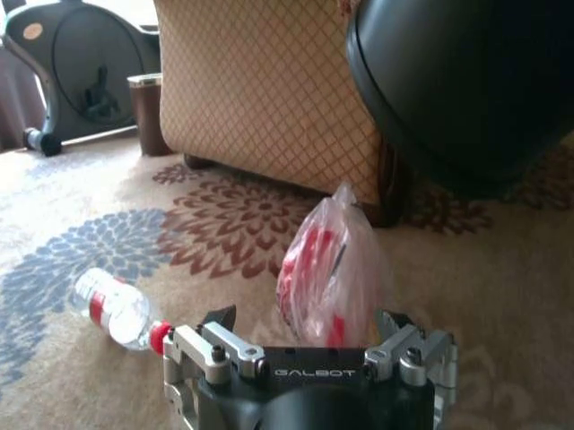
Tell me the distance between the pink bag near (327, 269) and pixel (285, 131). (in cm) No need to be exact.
43 centimetres.

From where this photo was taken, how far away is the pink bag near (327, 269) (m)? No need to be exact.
0.33 metres.

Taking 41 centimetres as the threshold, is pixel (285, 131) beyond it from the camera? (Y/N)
Y.

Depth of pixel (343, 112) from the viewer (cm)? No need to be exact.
60 centimetres.

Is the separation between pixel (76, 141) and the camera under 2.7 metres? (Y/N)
Y.

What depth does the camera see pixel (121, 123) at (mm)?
1704 millimetres.

